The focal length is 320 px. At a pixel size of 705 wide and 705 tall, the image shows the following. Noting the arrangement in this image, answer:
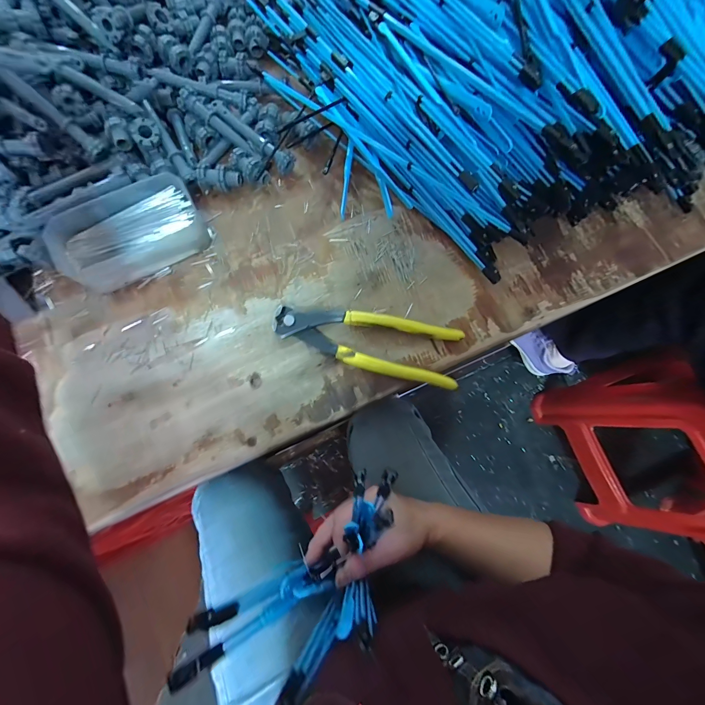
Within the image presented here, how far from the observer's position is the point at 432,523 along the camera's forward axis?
0.325 meters

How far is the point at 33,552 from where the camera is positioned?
12.3 centimetres

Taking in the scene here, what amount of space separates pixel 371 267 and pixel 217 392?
18.1 cm

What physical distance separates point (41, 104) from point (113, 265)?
15.2 cm

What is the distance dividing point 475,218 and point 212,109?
0.910 feet

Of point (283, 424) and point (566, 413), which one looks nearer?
point (283, 424)

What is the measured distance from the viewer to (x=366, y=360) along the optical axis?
272 mm

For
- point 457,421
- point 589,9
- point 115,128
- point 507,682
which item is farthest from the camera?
point 457,421

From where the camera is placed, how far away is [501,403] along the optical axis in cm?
105.1

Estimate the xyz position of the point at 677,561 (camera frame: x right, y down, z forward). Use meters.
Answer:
(0.940, 0.604, 0.936)

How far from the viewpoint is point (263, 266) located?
12.10 inches

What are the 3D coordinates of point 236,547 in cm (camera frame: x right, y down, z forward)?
(-13.9, 23.3, 38.7)

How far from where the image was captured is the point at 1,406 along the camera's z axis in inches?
5.75

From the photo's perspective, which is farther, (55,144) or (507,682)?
(55,144)

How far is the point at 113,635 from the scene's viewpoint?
14.0 cm

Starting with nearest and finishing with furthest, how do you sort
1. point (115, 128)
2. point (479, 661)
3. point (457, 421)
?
point (479, 661), point (115, 128), point (457, 421)

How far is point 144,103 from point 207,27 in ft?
0.426

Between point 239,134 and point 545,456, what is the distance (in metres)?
1.133

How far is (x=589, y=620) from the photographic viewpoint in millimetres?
194

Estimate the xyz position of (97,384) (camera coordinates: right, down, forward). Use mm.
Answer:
(-216, 27, 275)

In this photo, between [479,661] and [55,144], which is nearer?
[479,661]

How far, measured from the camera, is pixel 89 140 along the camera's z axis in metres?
0.294

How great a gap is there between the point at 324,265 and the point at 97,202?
206 mm
